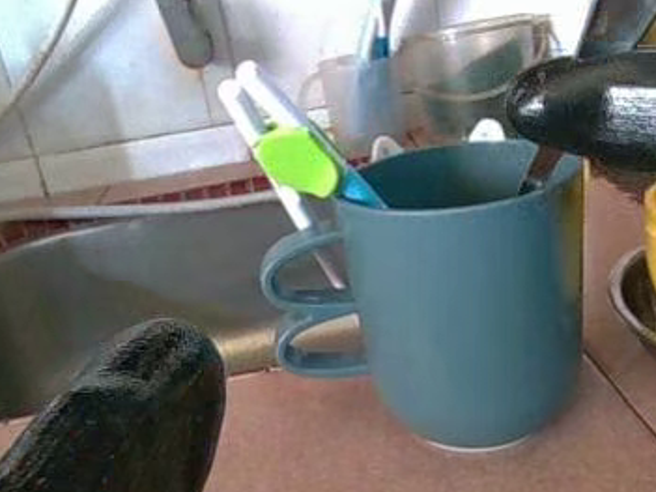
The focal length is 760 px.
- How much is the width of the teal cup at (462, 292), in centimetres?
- The teal cup at (462, 292): about 10.5 centimetres.
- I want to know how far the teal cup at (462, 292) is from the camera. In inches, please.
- Approximately 9.1 inches.
